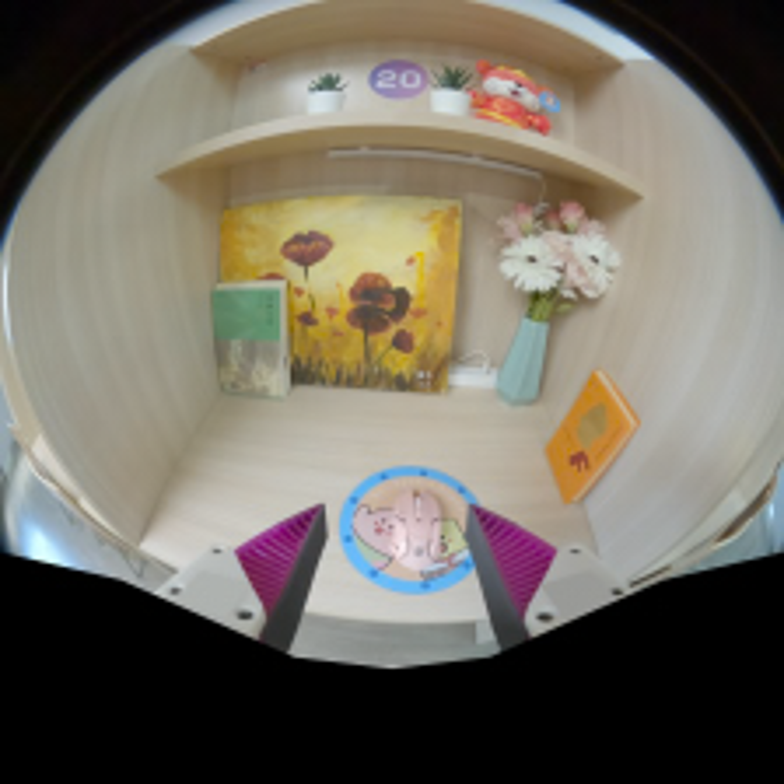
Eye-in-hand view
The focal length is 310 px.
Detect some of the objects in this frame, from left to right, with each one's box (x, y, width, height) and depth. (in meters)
- green book: [214, 280, 76, 119], 0.556 m
- yellow flower painting: [220, 196, 242, 196], 0.552 m
- white power strip: [448, 364, 49, 24], 0.680 m
- light blue vase: [497, 318, 53, 88], 0.577 m
- pink and white flower: [497, 203, 42, 39], 0.423 m
- pink and white flower: [542, 206, 22, 25], 0.416 m
- pink and white flower: [542, 231, 46, 70], 0.399 m
- orange book: [546, 371, 94, 133], 0.383 m
- pink and white flower: [560, 203, 24, 31], 0.370 m
- pink and white flower: [578, 217, 28, 21], 0.375 m

